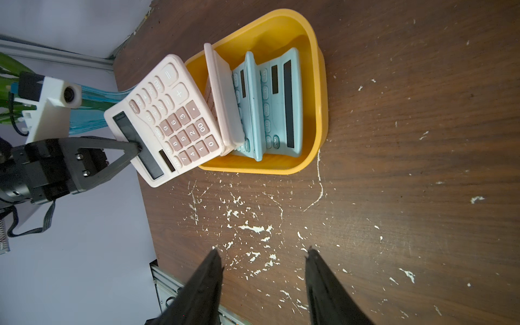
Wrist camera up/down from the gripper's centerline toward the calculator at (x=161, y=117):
up
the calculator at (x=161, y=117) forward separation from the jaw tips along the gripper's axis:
16 cm
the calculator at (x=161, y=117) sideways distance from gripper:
left 13 cm
